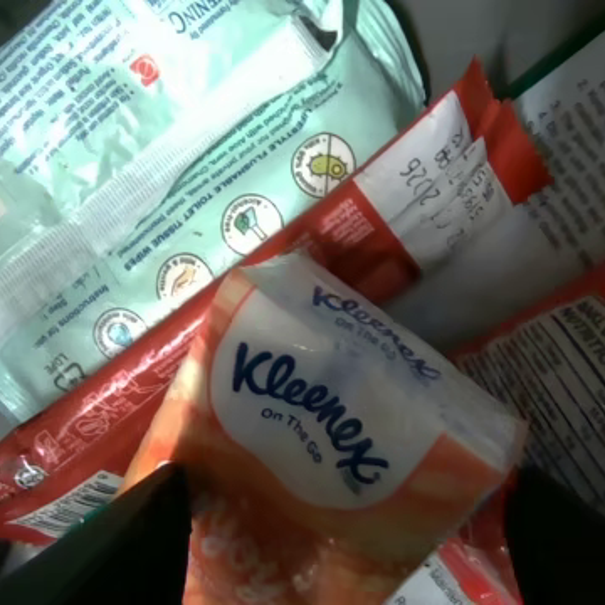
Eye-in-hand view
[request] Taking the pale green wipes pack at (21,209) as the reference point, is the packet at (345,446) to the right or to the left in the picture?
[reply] Right.
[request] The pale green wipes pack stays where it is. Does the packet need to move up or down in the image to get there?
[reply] Up.
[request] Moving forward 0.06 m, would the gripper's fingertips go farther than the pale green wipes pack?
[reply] Yes.
